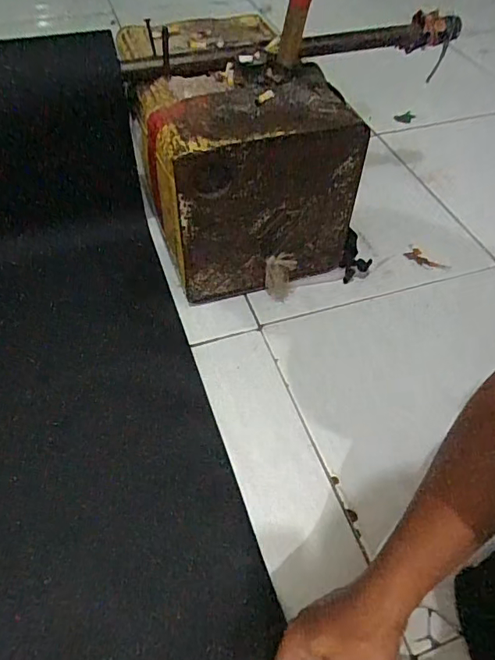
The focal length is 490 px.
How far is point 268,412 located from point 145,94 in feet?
1.359

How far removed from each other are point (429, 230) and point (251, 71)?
40.6 cm

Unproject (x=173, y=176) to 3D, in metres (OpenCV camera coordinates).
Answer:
(-0.081, -0.169, 0.535)

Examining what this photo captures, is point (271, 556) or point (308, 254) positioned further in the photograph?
point (308, 254)

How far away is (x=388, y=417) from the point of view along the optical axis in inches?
23.11

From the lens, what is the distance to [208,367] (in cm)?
62.4

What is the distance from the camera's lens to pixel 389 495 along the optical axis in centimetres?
52.3

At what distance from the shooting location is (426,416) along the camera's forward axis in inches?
23.07

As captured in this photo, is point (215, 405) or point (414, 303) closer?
point (215, 405)

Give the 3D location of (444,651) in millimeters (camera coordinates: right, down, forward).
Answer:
(177, 288, 437)

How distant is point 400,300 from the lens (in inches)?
28.02

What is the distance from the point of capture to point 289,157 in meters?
0.554

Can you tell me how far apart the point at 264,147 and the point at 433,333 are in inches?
13.56

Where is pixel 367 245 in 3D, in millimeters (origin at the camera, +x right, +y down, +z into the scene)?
(186, -132, 757)

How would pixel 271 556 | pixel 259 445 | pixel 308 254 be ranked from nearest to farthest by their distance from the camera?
pixel 271 556
pixel 259 445
pixel 308 254

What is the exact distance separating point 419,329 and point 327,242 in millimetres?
177

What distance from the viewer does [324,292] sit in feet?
2.339

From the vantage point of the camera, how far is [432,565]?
37.5 cm

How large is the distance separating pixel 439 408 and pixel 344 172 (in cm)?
31.1

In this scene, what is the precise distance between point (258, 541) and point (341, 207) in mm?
420

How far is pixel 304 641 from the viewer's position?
37.4 centimetres

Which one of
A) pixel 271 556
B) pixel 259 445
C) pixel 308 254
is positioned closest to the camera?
pixel 271 556
